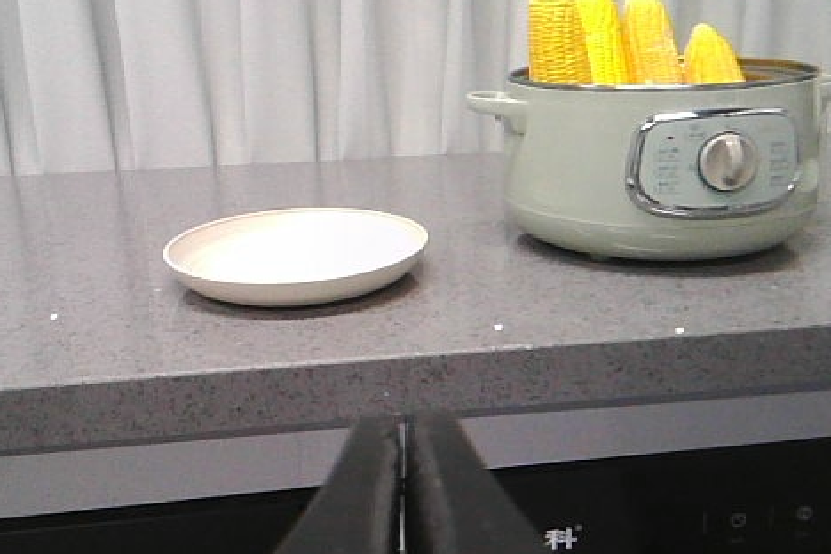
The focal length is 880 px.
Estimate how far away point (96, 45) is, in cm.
106.1
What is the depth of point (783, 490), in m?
0.589
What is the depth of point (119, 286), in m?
0.661
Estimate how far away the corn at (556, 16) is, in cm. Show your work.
Physical span ≈ 3.6 cm
Opposite edges: (530, 16), (577, 16)
Span in the image = 577 - 530 = 47 px
Distance = focal length · physical span / span in the image = 880 · 3.6 / 47 = 67.4 cm
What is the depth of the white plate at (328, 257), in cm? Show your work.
Physical span ≈ 18.7 cm
Opposite edges: (164, 257), (418, 257)
Span in the image = 418 - 164 = 254 px
Distance = focal length · physical span / span in the image = 880 · 18.7 / 254 = 64.8 cm
